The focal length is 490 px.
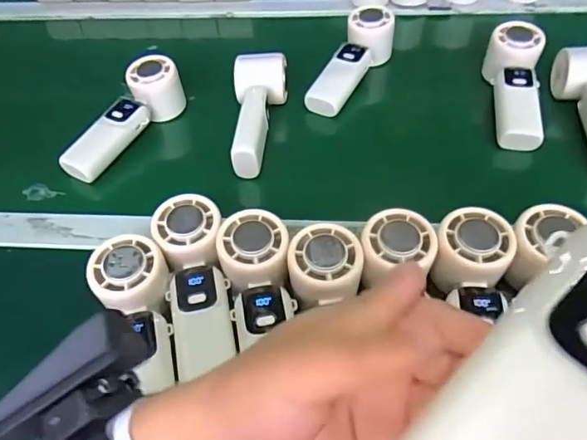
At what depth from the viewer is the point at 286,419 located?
6.68 inches

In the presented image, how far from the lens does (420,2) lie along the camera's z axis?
2.333 feet

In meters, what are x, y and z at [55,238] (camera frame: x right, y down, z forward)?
(-0.224, 0.018, 0.455)

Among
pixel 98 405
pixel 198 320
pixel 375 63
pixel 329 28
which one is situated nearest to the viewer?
pixel 98 405

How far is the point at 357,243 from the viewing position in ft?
1.199

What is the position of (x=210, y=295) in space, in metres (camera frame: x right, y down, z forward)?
(-0.063, 0.057, 0.367)

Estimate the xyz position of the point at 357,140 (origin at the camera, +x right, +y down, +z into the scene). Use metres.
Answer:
(0.160, -0.199, 1.235)

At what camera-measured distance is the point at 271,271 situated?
0.370 metres

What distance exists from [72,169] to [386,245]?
327mm

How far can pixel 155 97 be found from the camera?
0.538 meters

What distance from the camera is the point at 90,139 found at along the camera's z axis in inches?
19.87

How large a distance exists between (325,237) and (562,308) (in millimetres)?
243

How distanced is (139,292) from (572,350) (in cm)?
29.6

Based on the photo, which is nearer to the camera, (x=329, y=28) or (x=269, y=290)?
(x=269, y=290)

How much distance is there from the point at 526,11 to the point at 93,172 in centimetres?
61.6

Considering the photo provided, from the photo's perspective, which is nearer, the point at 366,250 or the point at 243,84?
the point at 366,250

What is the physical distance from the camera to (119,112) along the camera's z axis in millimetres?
521

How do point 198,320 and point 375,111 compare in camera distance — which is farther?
point 375,111

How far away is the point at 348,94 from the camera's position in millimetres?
553

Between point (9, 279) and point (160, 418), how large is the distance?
1.520ft

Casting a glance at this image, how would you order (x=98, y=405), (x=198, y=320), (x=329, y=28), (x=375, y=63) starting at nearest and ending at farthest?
(x=98, y=405)
(x=198, y=320)
(x=375, y=63)
(x=329, y=28)

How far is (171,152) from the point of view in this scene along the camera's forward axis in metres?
0.599

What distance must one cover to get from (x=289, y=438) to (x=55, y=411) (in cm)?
10.7
